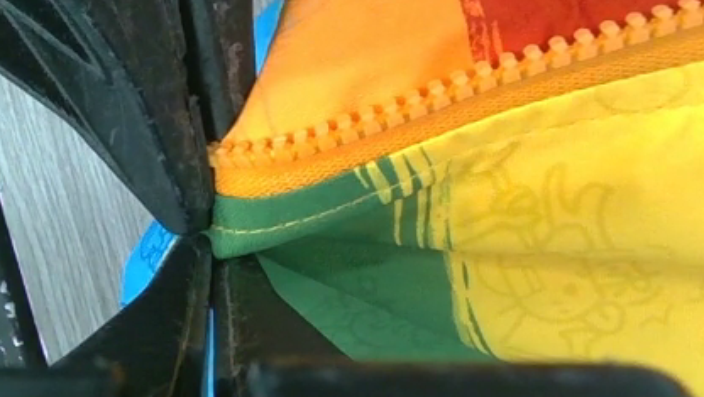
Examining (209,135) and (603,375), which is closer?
(603,375)

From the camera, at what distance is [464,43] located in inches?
4.31

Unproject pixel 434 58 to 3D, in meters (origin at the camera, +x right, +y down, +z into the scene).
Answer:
(0.011, -0.021, 0.110)

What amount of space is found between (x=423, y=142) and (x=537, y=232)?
0.083ft

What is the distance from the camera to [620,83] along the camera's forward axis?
11.2 centimetres

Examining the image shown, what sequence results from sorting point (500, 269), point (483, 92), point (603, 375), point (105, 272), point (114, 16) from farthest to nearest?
point (105, 272)
point (500, 269)
point (483, 92)
point (114, 16)
point (603, 375)

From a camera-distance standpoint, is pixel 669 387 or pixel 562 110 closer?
pixel 669 387

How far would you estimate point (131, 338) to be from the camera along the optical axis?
88 mm

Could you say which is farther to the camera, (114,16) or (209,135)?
(209,135)

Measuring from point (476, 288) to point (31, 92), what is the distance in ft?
0.284

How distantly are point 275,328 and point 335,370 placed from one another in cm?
6.0

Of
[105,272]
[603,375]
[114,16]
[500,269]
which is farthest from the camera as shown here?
[105,272]

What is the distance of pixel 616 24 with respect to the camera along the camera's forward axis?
0.356 ft

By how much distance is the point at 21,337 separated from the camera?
26.1 cm

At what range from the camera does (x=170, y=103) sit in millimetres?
104

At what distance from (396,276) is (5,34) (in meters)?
0.082

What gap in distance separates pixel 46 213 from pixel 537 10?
7.78 inches

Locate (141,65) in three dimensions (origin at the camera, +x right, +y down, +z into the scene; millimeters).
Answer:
(-29, -18, 96)

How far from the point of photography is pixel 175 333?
0.089 m

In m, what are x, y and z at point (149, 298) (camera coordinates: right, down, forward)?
(-0.029, 0.014, 0.103)

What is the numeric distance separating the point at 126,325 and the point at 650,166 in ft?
0.261

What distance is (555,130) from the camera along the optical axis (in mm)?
118

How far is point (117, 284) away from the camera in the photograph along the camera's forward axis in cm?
24.9
